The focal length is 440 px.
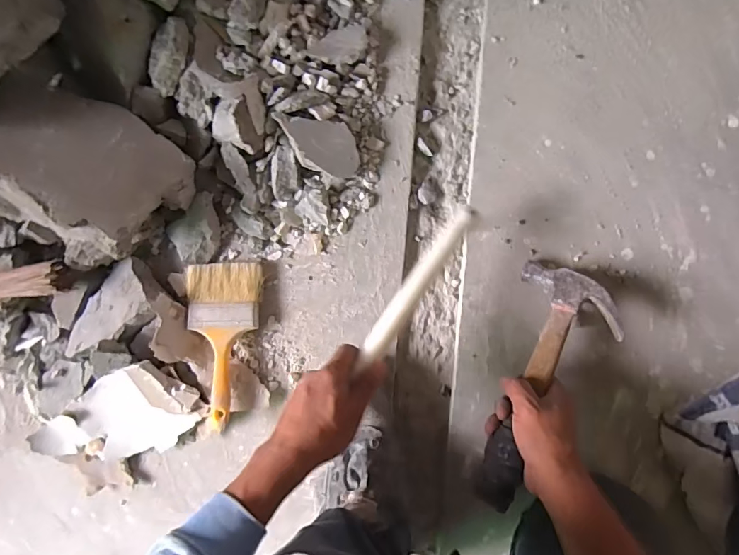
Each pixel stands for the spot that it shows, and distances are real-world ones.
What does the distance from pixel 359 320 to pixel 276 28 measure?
0.388 meters

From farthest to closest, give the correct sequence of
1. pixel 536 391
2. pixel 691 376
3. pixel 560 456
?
pixel 691 376
pixel 536 391
pixel 560 456

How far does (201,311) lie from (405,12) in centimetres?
48.0

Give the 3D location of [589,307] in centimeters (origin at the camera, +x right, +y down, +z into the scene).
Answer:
(27.1, 3.7, 54.1)

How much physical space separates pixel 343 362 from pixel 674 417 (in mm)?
406

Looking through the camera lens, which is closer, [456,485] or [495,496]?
[495,496]

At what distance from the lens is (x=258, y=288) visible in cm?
59.1

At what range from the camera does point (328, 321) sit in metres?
0.597

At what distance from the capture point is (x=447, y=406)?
0.587m

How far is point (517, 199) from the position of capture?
1.828ft

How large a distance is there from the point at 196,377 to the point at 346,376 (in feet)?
0.865

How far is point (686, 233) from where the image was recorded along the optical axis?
527mm

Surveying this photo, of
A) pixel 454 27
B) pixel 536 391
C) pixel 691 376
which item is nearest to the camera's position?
pixel 536 391

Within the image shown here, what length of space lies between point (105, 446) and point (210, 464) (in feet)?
0.491

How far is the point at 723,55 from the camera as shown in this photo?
0.516m

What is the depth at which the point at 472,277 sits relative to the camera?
568mm

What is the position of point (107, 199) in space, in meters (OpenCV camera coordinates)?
(-0.306, -0.091, 0.513)

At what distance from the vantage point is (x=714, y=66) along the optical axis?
51.8 centimetres

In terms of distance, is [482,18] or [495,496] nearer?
[495,496]

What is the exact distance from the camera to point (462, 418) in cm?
57.0

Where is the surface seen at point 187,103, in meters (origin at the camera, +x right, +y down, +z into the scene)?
(-0.232, -0.223, 0.560)

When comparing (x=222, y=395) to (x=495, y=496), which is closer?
(x=495, y=496)

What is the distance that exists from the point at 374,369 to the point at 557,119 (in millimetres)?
385
